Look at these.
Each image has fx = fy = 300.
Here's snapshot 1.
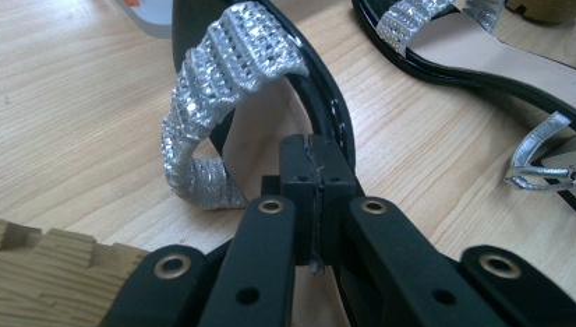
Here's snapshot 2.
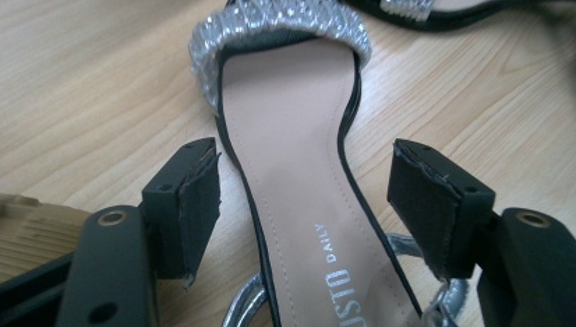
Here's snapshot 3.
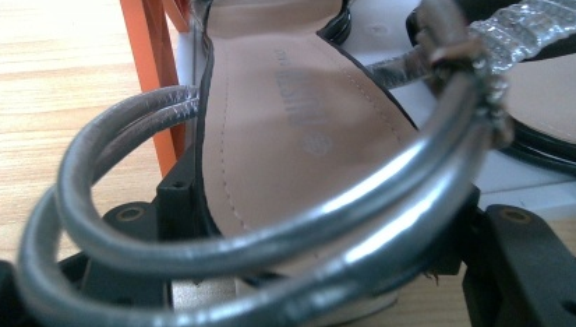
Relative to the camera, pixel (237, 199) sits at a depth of 7 centimetres.
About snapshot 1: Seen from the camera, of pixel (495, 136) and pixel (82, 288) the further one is pixel (495, 136).
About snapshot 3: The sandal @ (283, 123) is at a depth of 9 centimetres.
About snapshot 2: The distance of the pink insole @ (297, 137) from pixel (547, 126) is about 16 centimetres.
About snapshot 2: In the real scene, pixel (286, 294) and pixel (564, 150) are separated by 20 centimetres, point to point.
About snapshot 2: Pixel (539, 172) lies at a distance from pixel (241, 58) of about 19 centimetres.
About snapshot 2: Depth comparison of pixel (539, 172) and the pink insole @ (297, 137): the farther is pixel (539, 172).
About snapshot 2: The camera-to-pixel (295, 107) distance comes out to 16 centimetres.
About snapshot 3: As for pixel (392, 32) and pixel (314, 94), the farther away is pixel (392, 32).
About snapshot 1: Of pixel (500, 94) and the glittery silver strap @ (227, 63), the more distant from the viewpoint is pixel (500, 94).
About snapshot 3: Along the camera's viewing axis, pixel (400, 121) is 9 centimetres out.
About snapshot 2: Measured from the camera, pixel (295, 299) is 11 centimetres away.
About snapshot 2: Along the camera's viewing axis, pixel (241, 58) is 17 centimetres out.
